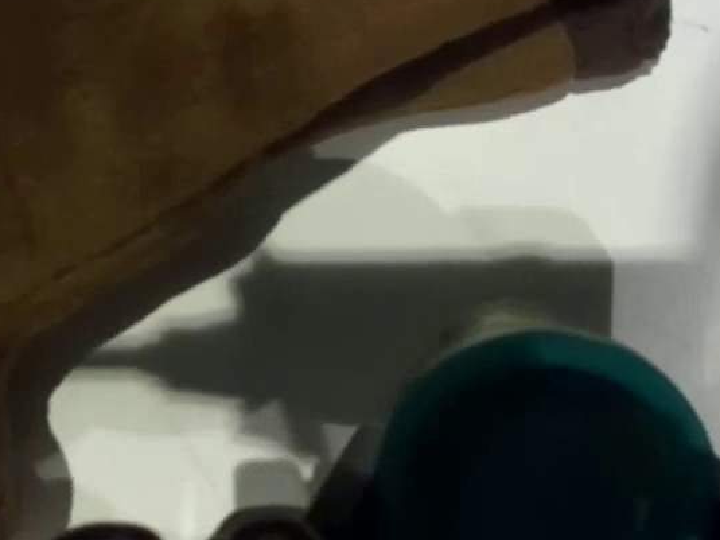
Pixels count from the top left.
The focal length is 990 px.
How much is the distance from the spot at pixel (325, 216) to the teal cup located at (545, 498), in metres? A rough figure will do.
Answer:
0.08 metres
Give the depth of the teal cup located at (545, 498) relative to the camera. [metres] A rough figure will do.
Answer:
0.15 metres
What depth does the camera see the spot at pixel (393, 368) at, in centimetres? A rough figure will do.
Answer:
21 centimetres
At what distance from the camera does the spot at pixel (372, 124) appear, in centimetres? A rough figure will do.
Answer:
18 centimetres
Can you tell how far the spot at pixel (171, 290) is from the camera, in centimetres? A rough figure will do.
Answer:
21 centimetres
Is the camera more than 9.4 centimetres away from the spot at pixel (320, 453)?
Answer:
Yes
